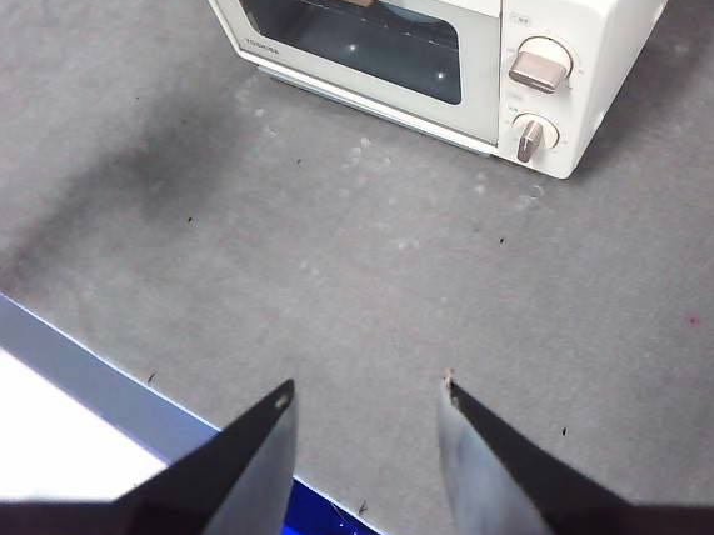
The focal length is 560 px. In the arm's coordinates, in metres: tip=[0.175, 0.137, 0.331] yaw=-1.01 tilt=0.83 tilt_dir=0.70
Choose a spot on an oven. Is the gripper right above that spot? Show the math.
Oven: at (459, 51)
Spot straight below the gripper: (426, 506)
Error right in the image ≈ 0.039 m
Error up in the image ≈ 0.298 m
Image right, in the arm's axes = (cos(yaw), sin(yaw)) = (cos(-1.01), sin(-1.01)) = (0.532, -0.847)
Image up, in the arm's axes = (-sin(yaw), cos(yaw)) = (0.847, 0.532)
Move = error right * image right + error up * image up = 0.039 * (0.532, -0.847) + 0.298 * (0.847, 0.532) = (0.273, 0.126) m
Goal = tip + move = (0.175, 0.137) + (0.273, 0.126) = (0.448, 0.263) m
Distance to move = sqrt(0.273^2 + 0.126^2) = 0.301 m
Lined up (within 0.02 m)? 0.301 >= 0.02, so no
